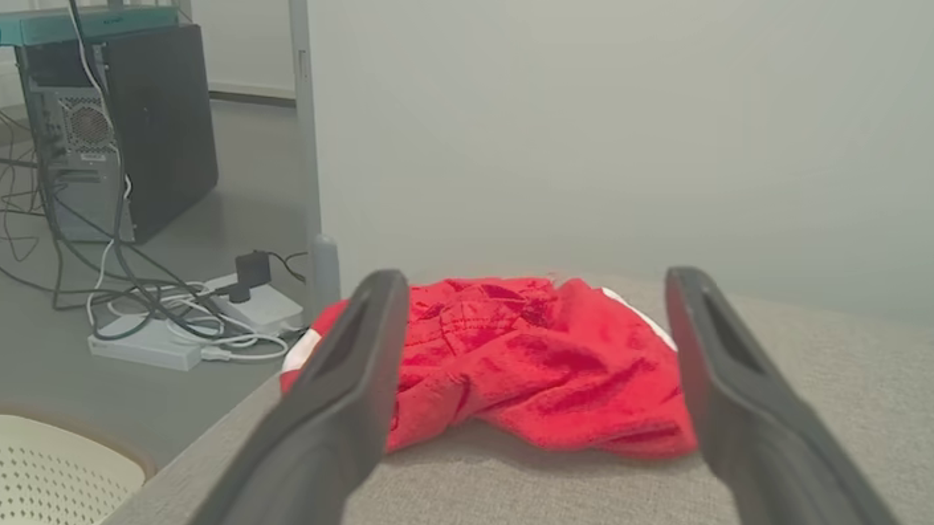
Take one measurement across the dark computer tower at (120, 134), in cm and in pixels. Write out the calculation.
Real size ~ 45.4 cm
Opposite edges: (107, 38), (136, 241)
Size in the image = sqrt((136 - 107)**2 + (241 - 38)**2) = 205 px
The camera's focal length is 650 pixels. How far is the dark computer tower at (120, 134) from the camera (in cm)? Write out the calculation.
Depth = focal length * real size / size in the image = 650 * 45.4 / 205 = 144.0 cm
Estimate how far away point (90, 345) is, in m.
1.08
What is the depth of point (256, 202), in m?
1.89
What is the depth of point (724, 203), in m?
0.79
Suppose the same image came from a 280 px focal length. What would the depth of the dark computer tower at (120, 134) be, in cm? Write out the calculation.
Depth = focal length * real size / size in the image = 280 * 45.4 / 205 = 62.0 cm
